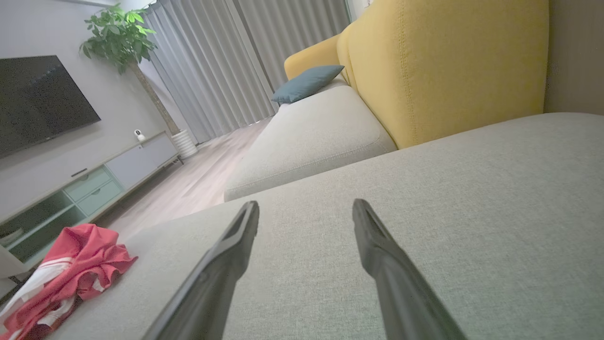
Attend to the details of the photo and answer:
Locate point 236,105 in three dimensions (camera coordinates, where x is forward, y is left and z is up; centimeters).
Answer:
(384.2, 109.1, 138.5)

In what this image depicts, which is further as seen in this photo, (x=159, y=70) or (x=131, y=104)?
(x=159, y=70)

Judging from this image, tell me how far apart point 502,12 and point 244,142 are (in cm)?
276.7

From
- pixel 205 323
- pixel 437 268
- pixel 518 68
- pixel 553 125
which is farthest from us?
pixel 518 68

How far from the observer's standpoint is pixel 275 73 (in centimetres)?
357.5

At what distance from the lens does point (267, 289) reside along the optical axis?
0.888 feet

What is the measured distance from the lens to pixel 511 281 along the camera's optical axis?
0.186 meters

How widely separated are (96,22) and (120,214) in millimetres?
2336

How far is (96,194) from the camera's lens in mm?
2037

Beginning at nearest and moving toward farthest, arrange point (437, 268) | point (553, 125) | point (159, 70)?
point (437, 268), point (553, 125), point (159, 70)

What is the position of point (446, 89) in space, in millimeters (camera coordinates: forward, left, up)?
(486, -306, 212)

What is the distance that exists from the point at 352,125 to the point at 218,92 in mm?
3646

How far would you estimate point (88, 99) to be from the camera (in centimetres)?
246.4

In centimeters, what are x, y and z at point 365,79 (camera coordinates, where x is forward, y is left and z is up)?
(95.0, -25.9, 45.0)

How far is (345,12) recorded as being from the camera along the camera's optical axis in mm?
3097

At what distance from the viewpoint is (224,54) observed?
3459 millimetres

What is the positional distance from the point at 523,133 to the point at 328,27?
141.48 inches

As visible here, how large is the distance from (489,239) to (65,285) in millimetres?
636

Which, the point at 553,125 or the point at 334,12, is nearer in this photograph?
the point at 553,125

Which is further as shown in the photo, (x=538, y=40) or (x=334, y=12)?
(x=334, y=12)

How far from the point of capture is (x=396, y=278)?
2.80 inches

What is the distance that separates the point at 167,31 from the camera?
132.47 inches

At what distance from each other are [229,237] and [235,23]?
4.059m
